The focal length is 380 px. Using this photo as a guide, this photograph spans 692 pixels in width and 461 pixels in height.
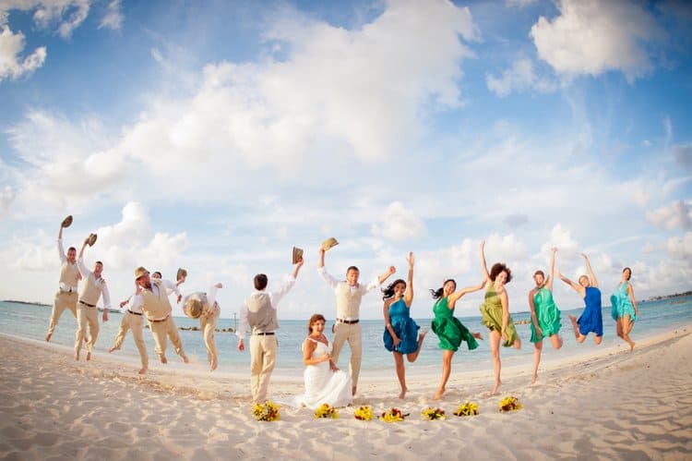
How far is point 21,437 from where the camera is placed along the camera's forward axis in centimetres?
432

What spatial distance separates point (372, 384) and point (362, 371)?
14.4 ft

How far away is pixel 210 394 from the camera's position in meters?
7.82

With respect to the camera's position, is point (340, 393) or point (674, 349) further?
point (674, 349)

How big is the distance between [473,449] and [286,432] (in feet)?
7.85

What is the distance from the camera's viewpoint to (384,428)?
17.1ft

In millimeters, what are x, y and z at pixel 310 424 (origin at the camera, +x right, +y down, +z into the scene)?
(-511, 2785, 5426)

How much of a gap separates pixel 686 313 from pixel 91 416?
5782 centimetres

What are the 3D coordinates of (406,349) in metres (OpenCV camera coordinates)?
(1.14, 2.24, 7.10)

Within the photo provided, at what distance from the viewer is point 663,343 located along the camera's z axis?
15.3 metres

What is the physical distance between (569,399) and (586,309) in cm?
498

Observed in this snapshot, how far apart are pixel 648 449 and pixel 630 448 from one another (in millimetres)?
158

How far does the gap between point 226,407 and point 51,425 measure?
2.50 metres

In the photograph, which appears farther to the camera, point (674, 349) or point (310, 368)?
point (674, 349)

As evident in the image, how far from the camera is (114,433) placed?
4.77 m

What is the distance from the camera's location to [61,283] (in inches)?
401

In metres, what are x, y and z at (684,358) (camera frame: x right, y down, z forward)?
(9.06, 3.43, 10.11)

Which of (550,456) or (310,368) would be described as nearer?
(550,456)

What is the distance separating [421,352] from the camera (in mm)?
23078

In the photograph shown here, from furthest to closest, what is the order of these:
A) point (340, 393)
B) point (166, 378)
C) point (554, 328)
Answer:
1. point (166, 378)
2. point (554, 328)
3. point (340, 393)

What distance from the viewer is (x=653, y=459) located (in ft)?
12.7

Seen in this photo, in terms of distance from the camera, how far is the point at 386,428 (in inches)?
205

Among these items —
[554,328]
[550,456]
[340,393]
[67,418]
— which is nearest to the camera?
[550,456]
